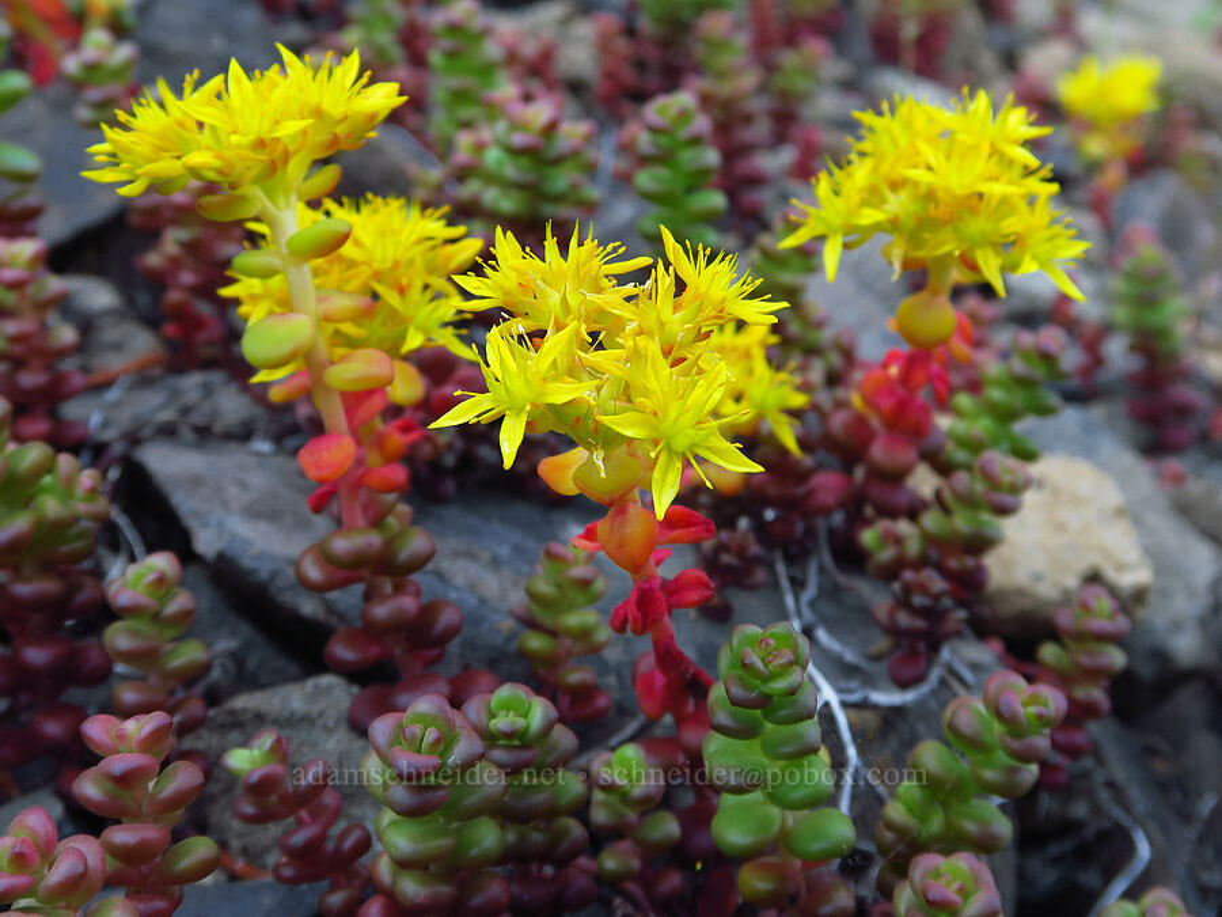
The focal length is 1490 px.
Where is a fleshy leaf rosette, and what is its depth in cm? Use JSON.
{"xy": [771, 762], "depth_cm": 15.8}
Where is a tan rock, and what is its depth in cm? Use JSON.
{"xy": [1065, 548], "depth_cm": 22.9}
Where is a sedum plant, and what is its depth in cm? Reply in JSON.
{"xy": [321, 315], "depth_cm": 17.0}
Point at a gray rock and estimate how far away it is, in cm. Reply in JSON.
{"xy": [243, 527], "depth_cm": 20.3}
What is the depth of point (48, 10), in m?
0.27
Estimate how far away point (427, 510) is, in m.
0.22
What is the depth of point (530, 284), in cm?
15.5
